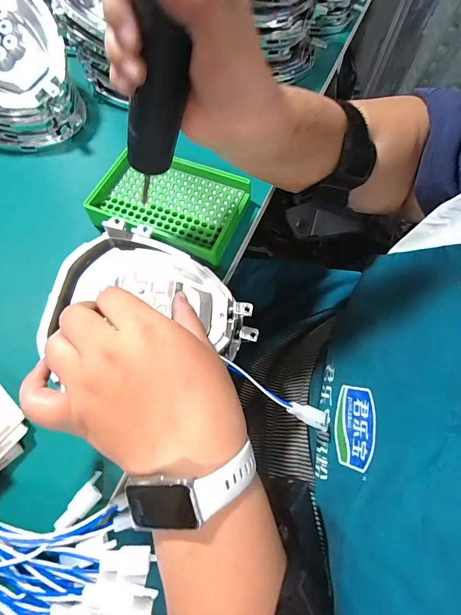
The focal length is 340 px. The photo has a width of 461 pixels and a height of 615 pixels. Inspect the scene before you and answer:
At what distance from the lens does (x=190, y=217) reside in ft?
1.032

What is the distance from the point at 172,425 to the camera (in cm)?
17.7

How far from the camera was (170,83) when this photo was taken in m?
0.185

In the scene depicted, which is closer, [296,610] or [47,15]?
[296,610]

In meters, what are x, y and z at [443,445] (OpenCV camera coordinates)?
(0.125, 0.079, 0.213)

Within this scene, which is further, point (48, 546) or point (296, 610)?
point (48, 546)

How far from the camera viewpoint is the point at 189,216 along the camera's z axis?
1.035 feet

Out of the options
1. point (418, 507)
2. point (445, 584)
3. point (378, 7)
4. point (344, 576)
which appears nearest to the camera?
point (445, 584)

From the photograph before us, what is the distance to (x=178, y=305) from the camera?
243 millimetres

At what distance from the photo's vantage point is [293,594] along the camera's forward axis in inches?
7.93

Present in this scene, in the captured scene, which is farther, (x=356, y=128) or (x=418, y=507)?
(x=356, y=128)

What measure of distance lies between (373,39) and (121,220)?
0.951 meters

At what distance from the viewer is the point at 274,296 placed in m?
0.532

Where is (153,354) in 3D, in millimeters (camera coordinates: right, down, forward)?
(-43, 23, 185)

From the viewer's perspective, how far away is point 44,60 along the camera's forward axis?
322 mm

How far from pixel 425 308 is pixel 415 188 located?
138 mm

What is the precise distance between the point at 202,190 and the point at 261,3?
209mm

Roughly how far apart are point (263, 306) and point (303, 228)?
0.874 ft

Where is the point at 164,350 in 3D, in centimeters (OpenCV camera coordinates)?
(-3.7, 2.1, 18.7)

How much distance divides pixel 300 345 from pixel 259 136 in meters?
0.312

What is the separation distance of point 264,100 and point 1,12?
0.319 m

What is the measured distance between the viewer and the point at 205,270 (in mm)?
284

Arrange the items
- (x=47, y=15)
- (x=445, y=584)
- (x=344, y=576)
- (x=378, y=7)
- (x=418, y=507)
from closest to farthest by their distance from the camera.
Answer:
1. (x=445, y=584)
2. (x=418, y=507)
3. (x=344, y=576)
4. (x=47, y=15)
5. (x=378, y=7)
